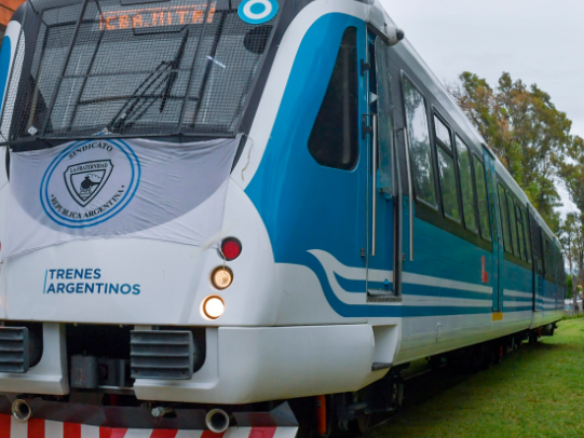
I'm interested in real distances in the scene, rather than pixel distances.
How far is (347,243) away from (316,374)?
0.84m

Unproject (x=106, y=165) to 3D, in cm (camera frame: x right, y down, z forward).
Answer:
(-111, -32, 497)

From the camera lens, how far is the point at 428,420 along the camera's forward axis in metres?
8.48

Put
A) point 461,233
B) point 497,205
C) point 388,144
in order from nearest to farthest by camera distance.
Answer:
point 388,144 < point 461,233 < point 497,205

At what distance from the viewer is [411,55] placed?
6864 millimetres

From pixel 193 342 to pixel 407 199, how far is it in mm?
2212

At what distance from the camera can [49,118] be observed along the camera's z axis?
533cm

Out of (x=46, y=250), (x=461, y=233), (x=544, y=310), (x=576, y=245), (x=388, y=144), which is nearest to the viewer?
(x=46, y=250)

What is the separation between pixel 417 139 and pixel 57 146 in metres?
3.04

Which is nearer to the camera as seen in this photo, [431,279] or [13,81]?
[13,81]

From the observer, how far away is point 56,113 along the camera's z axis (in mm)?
5322

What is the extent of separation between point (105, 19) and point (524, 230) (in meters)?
11.3

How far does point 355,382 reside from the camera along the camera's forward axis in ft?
17.0

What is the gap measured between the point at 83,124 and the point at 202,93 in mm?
785

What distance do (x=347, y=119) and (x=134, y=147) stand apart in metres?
1.37

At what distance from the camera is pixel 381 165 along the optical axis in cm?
572

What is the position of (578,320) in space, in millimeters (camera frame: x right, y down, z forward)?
(17640, 6289, 50997)

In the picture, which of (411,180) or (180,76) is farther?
(411,180)

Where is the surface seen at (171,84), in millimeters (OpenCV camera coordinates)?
(-747, -830, 5128)

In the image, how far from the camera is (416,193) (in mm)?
6452

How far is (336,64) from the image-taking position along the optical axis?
5.28m

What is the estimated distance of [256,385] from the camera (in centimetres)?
458
